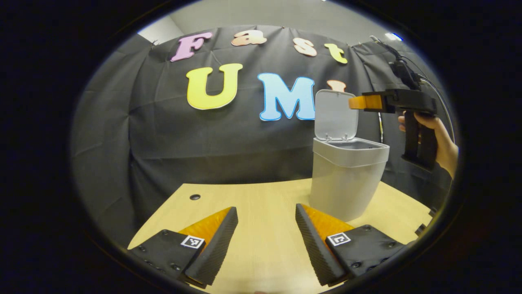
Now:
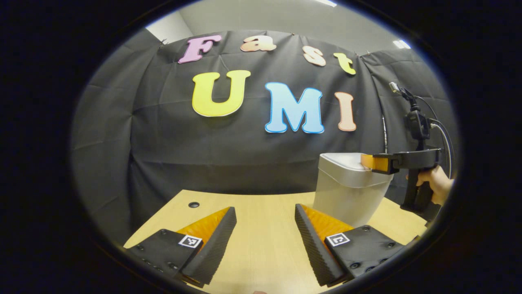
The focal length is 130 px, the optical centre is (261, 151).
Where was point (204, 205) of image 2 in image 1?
[205, 196]
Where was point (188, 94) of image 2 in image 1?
[182, 89]
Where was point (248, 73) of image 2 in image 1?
[241, 66]
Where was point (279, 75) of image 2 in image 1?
[271, 66]
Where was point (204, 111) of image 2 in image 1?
[199, 105]
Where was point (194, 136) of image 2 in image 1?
[191, 129]
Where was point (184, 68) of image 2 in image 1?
[177, 65]
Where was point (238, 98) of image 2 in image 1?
[232, 90]
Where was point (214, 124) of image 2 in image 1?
[210, 117]
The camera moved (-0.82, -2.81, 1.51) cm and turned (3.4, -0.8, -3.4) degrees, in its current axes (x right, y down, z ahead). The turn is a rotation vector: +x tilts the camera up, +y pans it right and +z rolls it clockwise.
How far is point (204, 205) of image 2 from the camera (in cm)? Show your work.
Same point in image 1: (205, 196)
Lens distortion: too large to triangulate
Depth ≈ 52.5 cm
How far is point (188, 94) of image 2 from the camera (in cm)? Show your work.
Same point in image 1: (182, 89)
Lens distortion: too large to triangulate
Depth ≈ 60.9 cm
